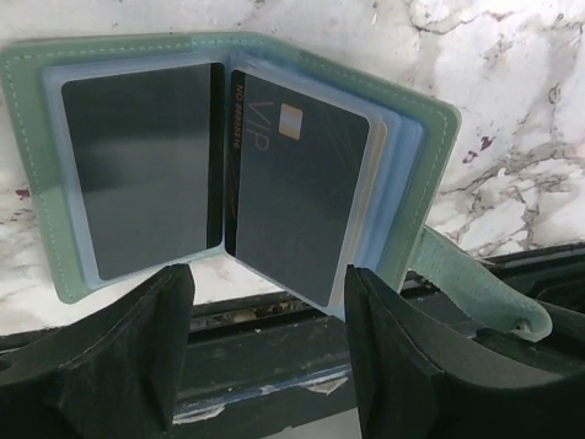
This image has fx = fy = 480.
Q1. Of the spot at pixel [146, 331] and the black card at [298, 204], which one is farther from the camera?
A1. black card at [298, 204]

Q2. depth from camera for the spot at pixel [65, 312]
Measure in cm. Number only.
A2. 21.2

Q3. Next: the spot at pixel [304, 133] or the spot at pixel [146, 235], which is closer to the camera?
A3. spot at pixel [304, 133]

Q4. Camera-to-spot at pixel [312, 187] range in cm? Number only.
A4. 16.7

Q5. How far away from the viewer does the card holder at [26, 161] sit in cm? Number only.
A5. 15.6

Q6. Which is farther from the spot the photo was taken from, the spot at pixel [492, 288] or the spot at pixel [207, 194]?
A6. spot at pixel [207, 194]

Q7. Can you measure the black card at [298, 204] to the card holder at [26, 161] in cm? Number only.
A7. 9.2

